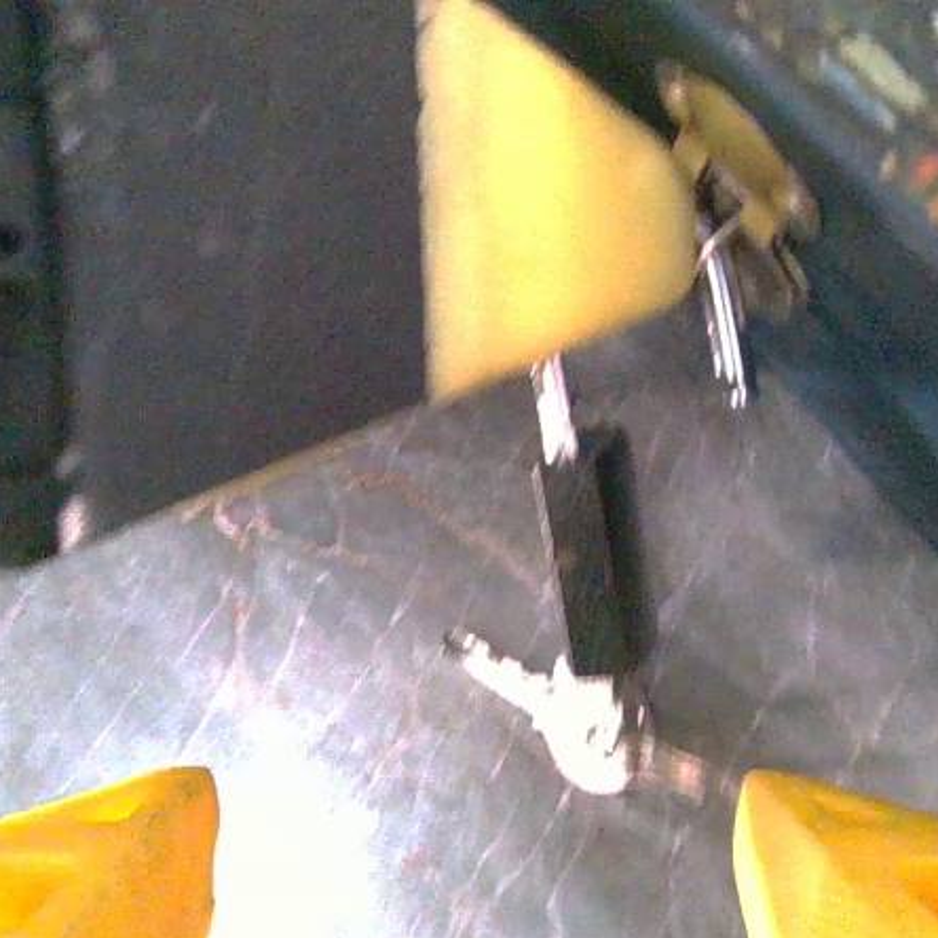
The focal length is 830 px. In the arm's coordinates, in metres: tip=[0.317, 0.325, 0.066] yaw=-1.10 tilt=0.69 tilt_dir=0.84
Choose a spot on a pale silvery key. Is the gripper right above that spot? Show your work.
Pale silvery key: pixel (558, 708)
Going straight down, the gripper lands at: (559, 761)
Error right in the image ≈ 0.000 m
Error up in the image ≈ 0.009 m
Image right, in the arm's axes = (cos(yaw), sin(yaw)) = (cos(-1.10), sin(-1.10)) = (0.454, -0.891)
Image up, in the arm's axes = (-sin(yaw), cos(yaw)) = (0.891, 0.454)
Move = error right × image right + error up × image up = 0.000 × (0.454, -0.891) + 0.009 × (0.891, 0.454) = (0.008, 0.004) m
Goal = tip + move = (0.317, 0.325) + (0.008, 0.004) = (0.325, 0.329) m
Length of the move = √(0.008² + 0.004²) = 0.009 m
Lined up (within 0.02 m)? 0.009 < 0.02, so yes
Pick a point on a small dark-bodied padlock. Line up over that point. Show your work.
Small dark-bodied padlock: pixel (592, 554)
Going straight down, the gripper lands at: (559, 761)
Error right in the image ≈ 0.012 m
Error up in the image ≈ 0.030 m
Image right, in the arm's axes = (cos(yaw), sin(yaw)) = (cos(-1.10), sin(-1.10)) = (0.454, -0.891)
Image up, in the arm's axes = (-sin(yaw), cos(yaw)) = (0.891, 0.454)
Move = error right × image right + error up × image up = 0.012 × (0.454, -0.891) + 0.030 × (0.891, 0.454) = (0.032, 0.003) m
Goal = tip + move = (0.317, 0.325) + (0.032, 0.003) = (0.349, 0.328) m
Length of the move = √(0.032² + 0.003²) = 0.032 m
Lined up before moving (within 0.02 m)? 0.032 ≥ 0.02, so no
